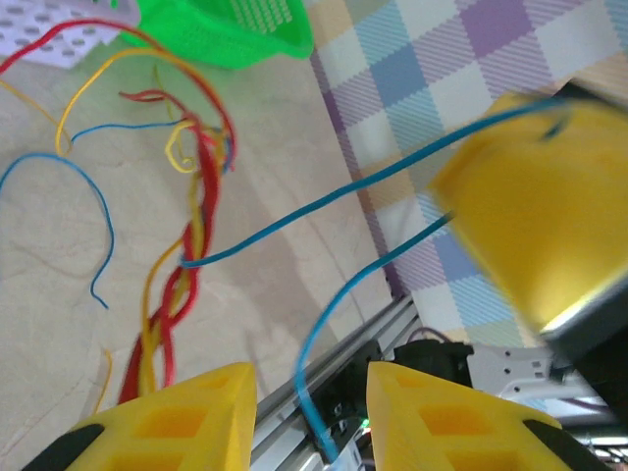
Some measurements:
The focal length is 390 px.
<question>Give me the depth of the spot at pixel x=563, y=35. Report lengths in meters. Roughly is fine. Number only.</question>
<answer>0.58</answer>
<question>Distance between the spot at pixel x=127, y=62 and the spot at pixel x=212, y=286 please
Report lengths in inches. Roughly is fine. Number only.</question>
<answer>9</answer>
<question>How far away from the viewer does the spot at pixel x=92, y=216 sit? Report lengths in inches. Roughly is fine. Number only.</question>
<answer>11</answer>
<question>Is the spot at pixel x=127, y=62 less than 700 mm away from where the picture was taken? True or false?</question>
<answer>true</answer>
